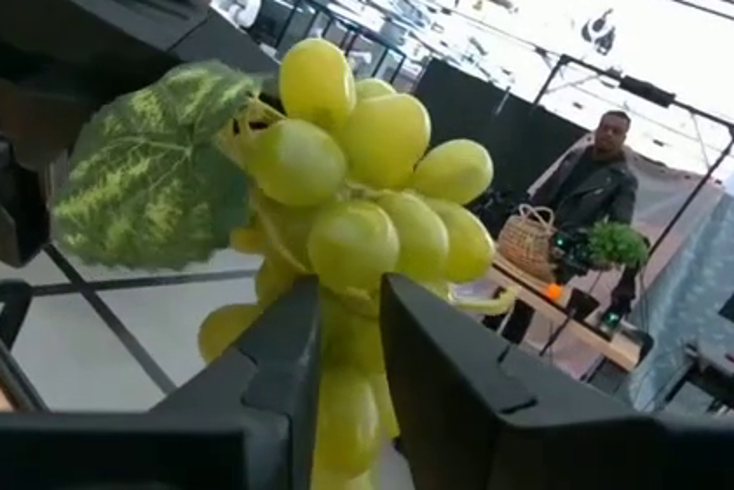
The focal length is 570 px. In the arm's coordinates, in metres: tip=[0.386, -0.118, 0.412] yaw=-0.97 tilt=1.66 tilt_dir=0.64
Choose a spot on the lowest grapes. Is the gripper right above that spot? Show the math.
Lowest grapes: pixel (347, 379)
Spot straight below the gripper: (348, 294)
Gap right in the image ≈ 0.007 m
Gap up in the image ≈ -0.001 m
Image right, in the arm's axes = (cos(yaw), sin(yaw)) = (cos(-0.97), sin(-0.97)) = (0.565, -0.825)
Image up, in the arm's axes = (-sin(yaw), cos(yaw)) = (0.825, 0.565)
Move = gap right × image right + gap up × image up = 0.007 × (0.565, -0.825) + (-0.001) × (0.825, 0.565) = (0.003, -0.006) m
Target = tip + move = (0.386, -0.118) + (0.003, -0.006) = (0.389, -0.124) m
Length of the move = √(0.003² + (-0.006)²) = 0.007 m
Lined up (within 0.02 m)? 0.007 < 0.02, so yes
